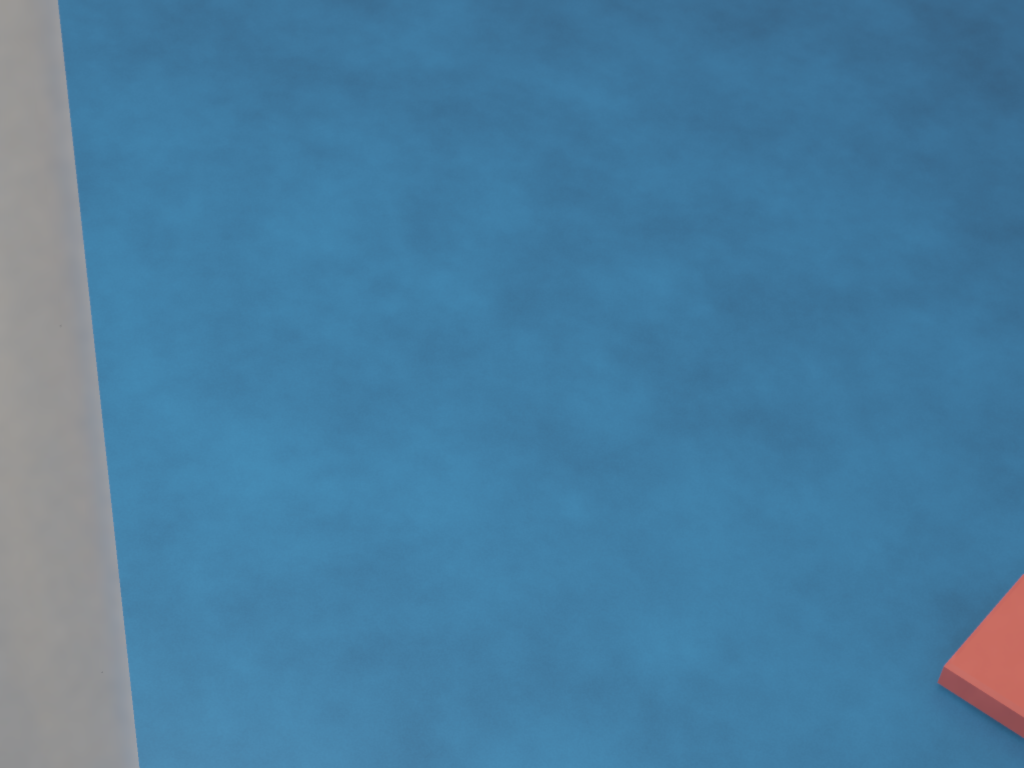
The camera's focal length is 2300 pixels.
**Question:** For this image, determine the depth of pixel 440,505.
**Answer:** 101.5 cm, roughly.

**Question:** Which is at a greater distance from the camera, pixel 27,38 or pixel 1021,730?
**Answer:** Pixel 1021,730, it's more distant.

**Question:** depth of pixel 57,714
**Answer:** Pixel 57,714 sits about 54.5 cm away.

**Question:** What's the depth to pixel 1018,698?
**Answer:** Depth: 95.5 cm.

**Question:** How far from the camera would you say pixel 467,432 is?
**Answer:** That's 104.9 cm.

**Question:** distance from camera to pixel 768,451?
**Answer:** Roughly 106.3 cm from the viewpoint.

